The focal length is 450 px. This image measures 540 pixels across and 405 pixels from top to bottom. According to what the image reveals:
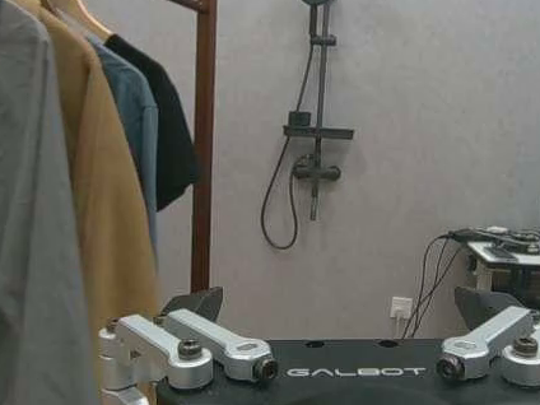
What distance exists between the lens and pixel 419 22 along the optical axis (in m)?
1.777

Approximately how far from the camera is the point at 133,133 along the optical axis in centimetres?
70.7

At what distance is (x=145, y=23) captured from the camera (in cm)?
188.1

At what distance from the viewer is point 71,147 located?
0.606 meters

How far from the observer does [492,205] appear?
184.6 centimetres

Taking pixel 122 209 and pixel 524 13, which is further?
pixel 524 13

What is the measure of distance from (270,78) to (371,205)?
2.270 feet

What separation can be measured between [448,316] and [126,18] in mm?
1862

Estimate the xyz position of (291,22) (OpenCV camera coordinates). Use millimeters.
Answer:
(90, -759, 1829)

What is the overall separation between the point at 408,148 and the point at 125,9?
133.5 cm

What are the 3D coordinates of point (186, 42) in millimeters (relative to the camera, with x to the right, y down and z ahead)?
(-349, -676, 1868)

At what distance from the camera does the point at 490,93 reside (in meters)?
1.787

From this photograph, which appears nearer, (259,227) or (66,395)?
(66,395)

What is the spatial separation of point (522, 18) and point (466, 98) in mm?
402

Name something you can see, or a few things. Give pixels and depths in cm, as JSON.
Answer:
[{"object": "tan coat", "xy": [106, 214], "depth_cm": 60.4}, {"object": "dark blue coat", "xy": [136, 130], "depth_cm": 71.2}]

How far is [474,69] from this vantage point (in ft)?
5.841

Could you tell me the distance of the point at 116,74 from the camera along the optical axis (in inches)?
26.43
